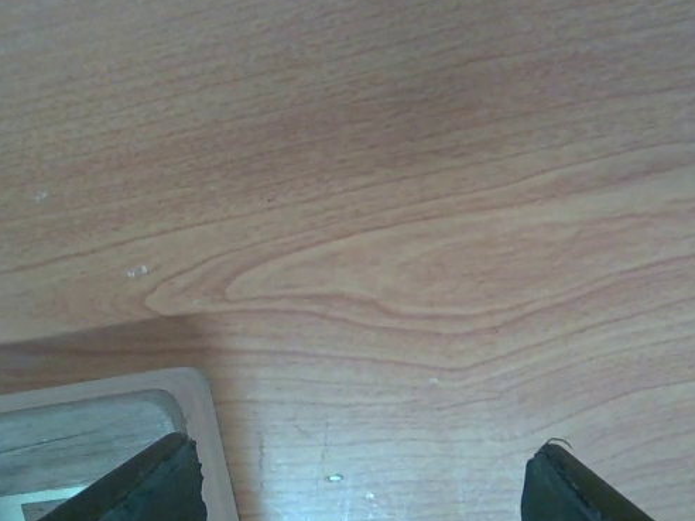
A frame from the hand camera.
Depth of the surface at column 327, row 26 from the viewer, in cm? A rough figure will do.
roughly 16 cm
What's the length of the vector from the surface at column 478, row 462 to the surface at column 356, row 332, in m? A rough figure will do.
roughly 0.06 m
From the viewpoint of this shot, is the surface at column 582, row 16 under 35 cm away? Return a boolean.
true
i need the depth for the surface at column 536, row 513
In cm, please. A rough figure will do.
roughly 8 cm
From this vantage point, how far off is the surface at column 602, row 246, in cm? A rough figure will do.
roughly 16 cm
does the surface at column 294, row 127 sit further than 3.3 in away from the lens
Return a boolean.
true
